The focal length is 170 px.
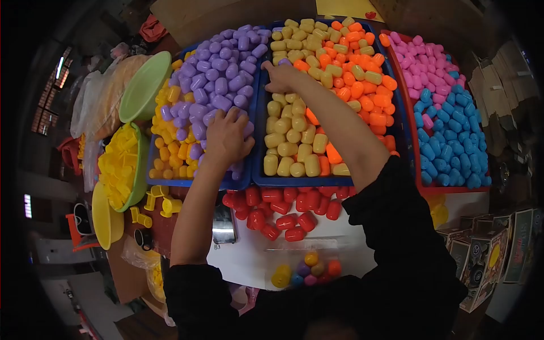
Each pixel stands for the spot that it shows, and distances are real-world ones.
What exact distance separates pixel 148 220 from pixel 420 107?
97.9 centimetres

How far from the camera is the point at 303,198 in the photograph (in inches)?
15.57

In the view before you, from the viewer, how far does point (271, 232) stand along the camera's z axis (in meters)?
0.402

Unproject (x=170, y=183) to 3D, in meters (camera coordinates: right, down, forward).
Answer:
(-0.315, 0.039, 0.411)

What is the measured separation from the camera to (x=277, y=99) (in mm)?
405

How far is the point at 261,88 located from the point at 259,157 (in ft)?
0.583

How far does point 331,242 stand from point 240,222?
239 mm

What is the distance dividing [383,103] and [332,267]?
40.2 centimetres

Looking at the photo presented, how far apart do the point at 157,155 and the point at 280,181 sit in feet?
1.344

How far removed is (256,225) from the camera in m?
0.383

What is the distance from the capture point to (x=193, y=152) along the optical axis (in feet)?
1.321

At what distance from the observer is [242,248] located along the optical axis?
16.75 inches

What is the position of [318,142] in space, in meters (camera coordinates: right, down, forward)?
(0.077, -0.060, 0.384)

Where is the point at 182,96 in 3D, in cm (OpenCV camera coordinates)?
(-27.6, -19.7, 38.5)

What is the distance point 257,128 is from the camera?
1.256 feet

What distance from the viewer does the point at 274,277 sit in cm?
34.4

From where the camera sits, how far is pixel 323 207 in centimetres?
39.2

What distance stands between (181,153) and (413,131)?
2.027 ft

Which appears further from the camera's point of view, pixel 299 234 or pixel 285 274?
pixel 299 234
